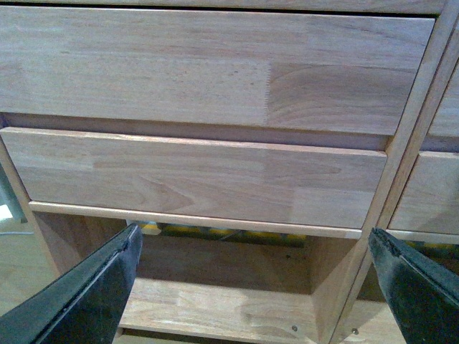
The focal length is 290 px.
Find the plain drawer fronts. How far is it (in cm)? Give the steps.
Location: (193, 173)
Edge pixels: (14, 164), (374, 190)
Span in pixels = sqrt((374 - 14)**2 + (190 - 164)**2) = 361 px
Real span ~ 54.9 cm
Distance = focal length * real span / span in pixels = 290 * 54.9 / 361 = 44.1 cm
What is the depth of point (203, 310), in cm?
69.2
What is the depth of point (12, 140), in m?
0.42
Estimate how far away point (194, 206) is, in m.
0.45
